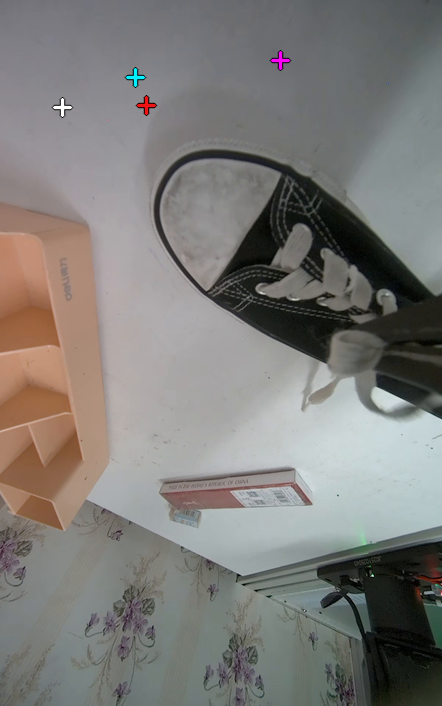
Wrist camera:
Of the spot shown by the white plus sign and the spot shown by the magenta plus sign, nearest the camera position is the spot shown by the magenta plus sign.
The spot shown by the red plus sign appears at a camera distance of 13.4 centimeters.
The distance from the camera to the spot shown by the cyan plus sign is 12.9 centimeters.
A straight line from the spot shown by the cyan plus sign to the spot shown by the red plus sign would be 1.2 centimeters long.
